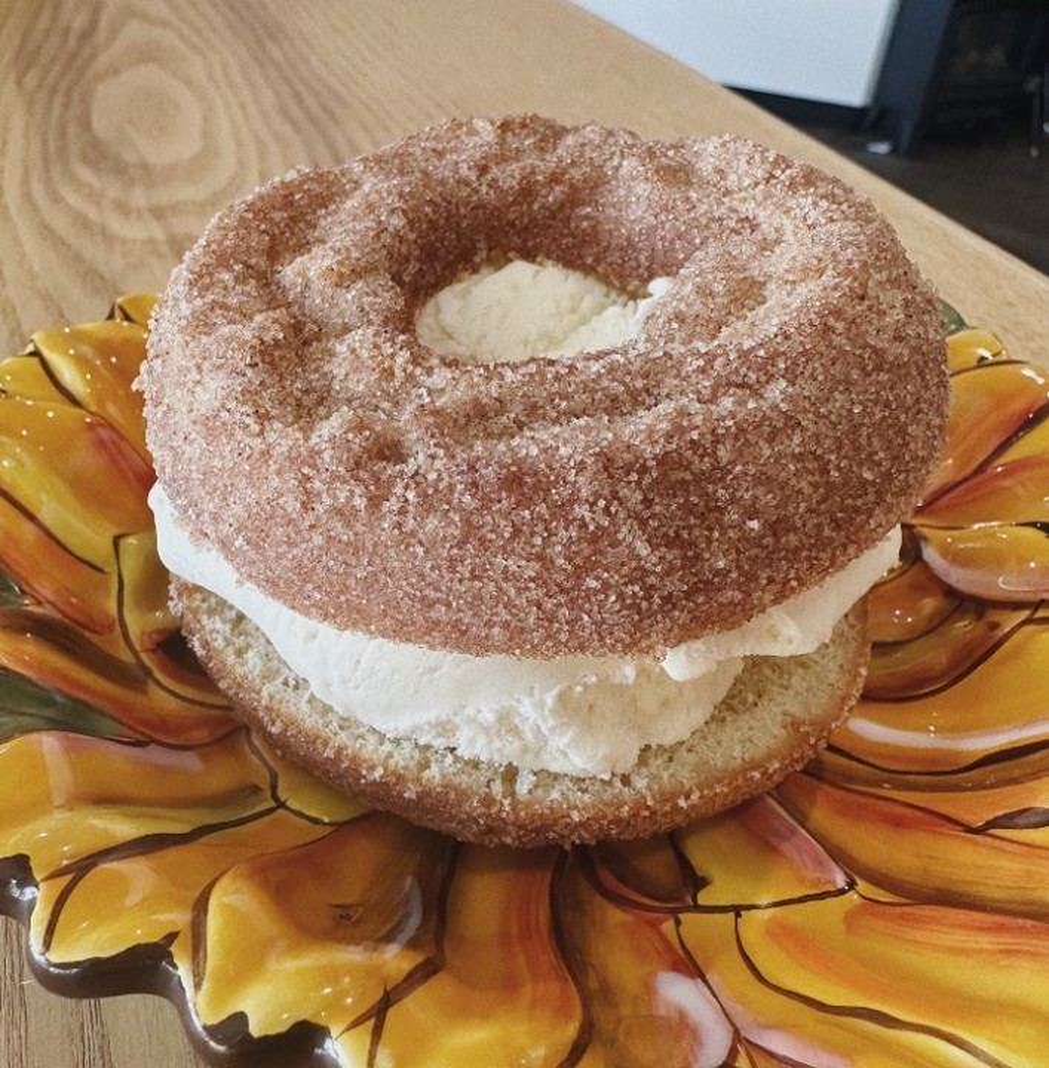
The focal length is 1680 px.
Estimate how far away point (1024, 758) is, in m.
0.217
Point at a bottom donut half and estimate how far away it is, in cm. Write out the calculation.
Position in the image: (540, 800)
Edge pixels: (232, 705), (813, 752)
Apparent size = sqrt((813 - 232)^2 + (752 - 705)^2) = 583 px
Real size ≈ 7.3 cm
Distance from the camera = focal length * real size / apparent size = 1680 * 7.3 / 583 = 21.0 cm
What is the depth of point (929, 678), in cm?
23.7
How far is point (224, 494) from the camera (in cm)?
19.0
